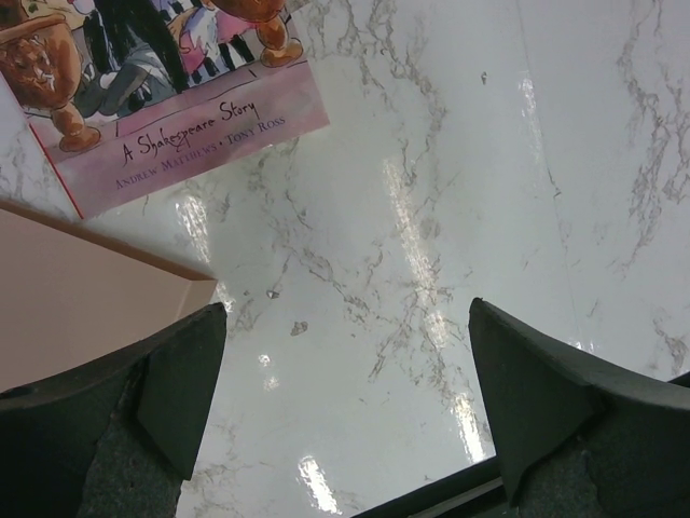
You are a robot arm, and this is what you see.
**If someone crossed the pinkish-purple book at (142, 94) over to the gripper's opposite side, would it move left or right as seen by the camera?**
right

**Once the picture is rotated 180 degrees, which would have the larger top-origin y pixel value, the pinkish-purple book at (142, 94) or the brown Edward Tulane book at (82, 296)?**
the pinkish-purple book

